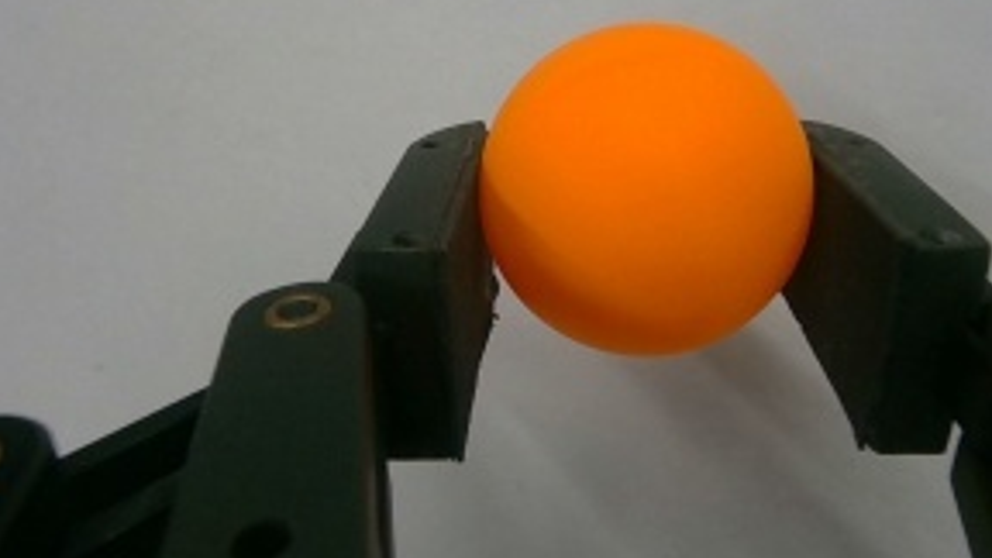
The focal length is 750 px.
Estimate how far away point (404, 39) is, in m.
0.17
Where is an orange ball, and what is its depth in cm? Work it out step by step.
Pixel: (642, 173)
Edge pixels: (483, 189), (811, 189)
Size in the image = 811 - 483 = 328 px
Real size ≈ 3.9 cm
Depth = focal length × real size / size in the image = 750 × 3.9 / 328 = 8.9 cm
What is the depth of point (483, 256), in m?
0.10
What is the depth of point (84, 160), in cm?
17.8
